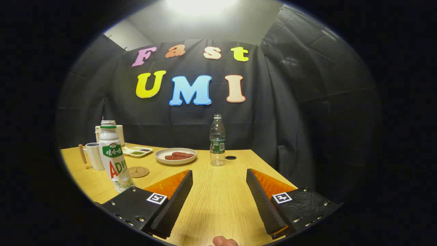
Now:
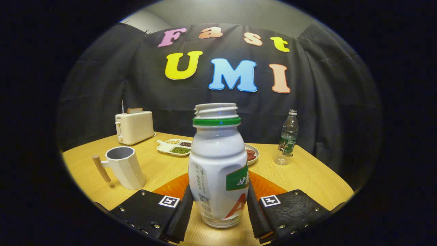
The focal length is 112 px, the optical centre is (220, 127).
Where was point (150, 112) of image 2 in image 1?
[121, 126]
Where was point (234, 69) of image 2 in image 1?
[191, 85]
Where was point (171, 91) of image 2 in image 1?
[141, 108]
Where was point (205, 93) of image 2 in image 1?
[166, 109]
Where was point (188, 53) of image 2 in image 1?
[154, 73]
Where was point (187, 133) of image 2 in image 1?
[153, 144]
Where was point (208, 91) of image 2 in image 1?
[169, 107]
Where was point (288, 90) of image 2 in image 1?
[243, 98]
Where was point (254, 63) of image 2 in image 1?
[210, 77]
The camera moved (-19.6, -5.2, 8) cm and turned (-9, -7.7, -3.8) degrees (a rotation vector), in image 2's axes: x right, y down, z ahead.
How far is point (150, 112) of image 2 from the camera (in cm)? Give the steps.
Match in image 1: (121, 126)
Lens distortion: too large to triangulate
Depth ~ 55.8 cm
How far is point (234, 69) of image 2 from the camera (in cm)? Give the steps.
Match in image 1: (191, 85)
Lens distortion: too large to triangulate
Depth ~ 68.7 cm
